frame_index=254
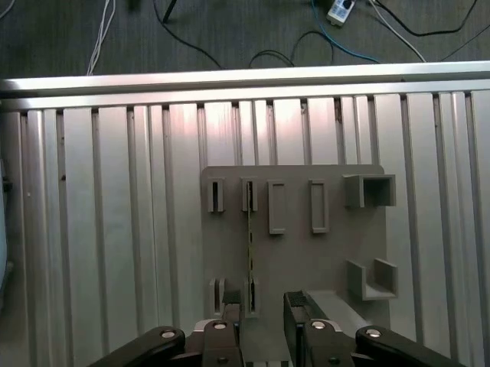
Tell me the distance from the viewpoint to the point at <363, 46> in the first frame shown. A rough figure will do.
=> 49 inches.
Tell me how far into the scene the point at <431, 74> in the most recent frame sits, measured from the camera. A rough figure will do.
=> 14 inches.
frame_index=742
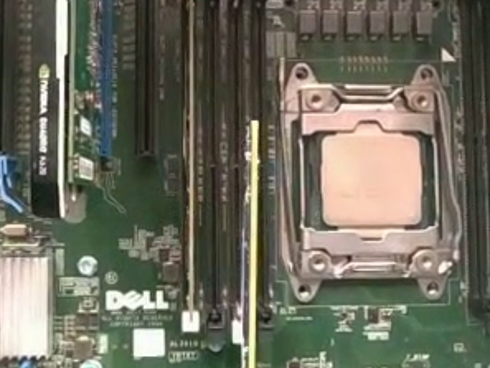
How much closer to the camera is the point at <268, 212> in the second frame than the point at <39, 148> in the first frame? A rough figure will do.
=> 2 inches.
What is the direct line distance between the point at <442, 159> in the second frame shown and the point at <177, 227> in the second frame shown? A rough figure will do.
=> 5 inches.
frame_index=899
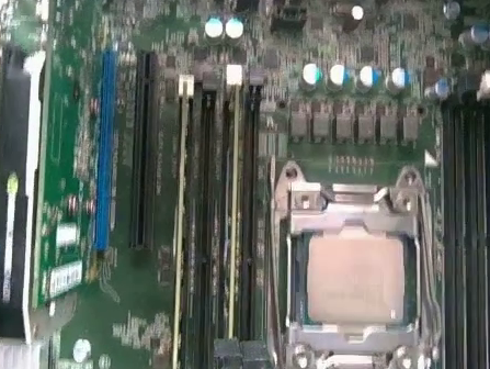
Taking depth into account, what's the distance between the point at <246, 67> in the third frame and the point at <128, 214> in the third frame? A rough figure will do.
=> 3 inches.
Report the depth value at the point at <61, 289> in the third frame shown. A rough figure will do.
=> 6 inches.
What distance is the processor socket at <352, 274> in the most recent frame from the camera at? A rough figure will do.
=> 8 inches.
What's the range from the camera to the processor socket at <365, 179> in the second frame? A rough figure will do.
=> 11 inches.
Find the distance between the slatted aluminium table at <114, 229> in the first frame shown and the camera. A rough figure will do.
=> 13 inches.
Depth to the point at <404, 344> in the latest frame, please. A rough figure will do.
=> 8 inches.
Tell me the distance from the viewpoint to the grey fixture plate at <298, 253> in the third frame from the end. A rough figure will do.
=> 13 inches.
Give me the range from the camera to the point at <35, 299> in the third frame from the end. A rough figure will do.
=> 13 inches.
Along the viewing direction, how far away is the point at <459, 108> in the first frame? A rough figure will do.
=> 14 inches.
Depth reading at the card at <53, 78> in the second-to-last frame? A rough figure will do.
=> 8 inches.
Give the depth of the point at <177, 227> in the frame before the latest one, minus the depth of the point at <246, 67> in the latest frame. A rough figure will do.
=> 3 inches.
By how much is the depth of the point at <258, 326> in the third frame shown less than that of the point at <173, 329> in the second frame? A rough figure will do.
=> 3 inches.
